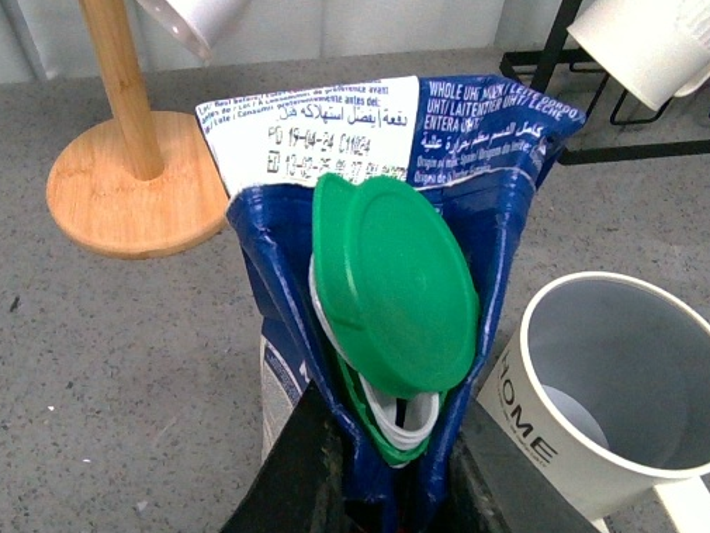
From the lens, the surface at (317, 166) is about 9 cm away.
Of the surface at (124, 103) and the surface at (419, 130), the more remote from the camera is the surface at (124, 103).
In this photo, of the surface at (380, 58) and the surface at (620, 528), the one closer to the camera is the surface at (620, 528).
distance from the surface at (380, 58) to the surface at (419, 130) is roughly 43 cm
From the viewpoint of this photo, the surface at (131, 187) is 35 cm away.
The camera is separated from the surface at (572, 33) by 37 cm.
